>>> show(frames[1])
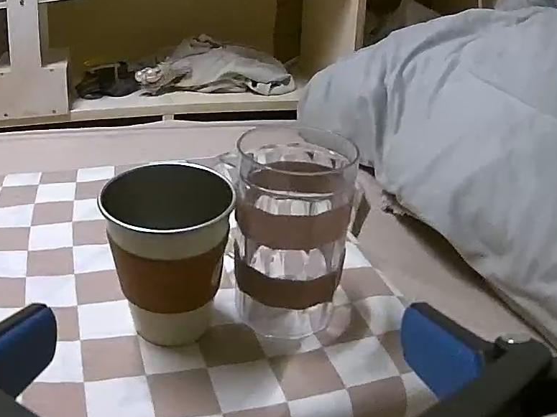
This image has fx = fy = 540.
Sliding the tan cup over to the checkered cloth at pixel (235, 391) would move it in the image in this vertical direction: down.
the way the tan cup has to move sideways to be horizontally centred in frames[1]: right.
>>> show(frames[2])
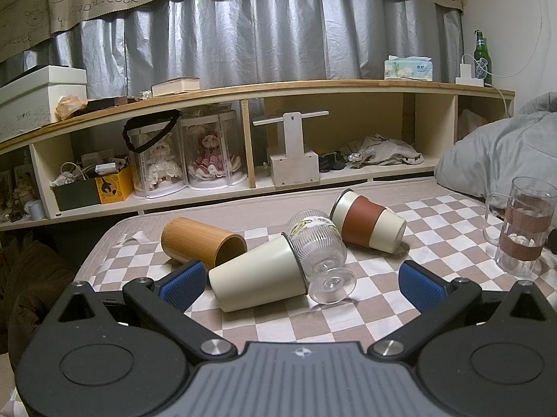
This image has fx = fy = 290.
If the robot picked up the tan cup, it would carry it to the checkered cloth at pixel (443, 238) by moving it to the right in the frame.
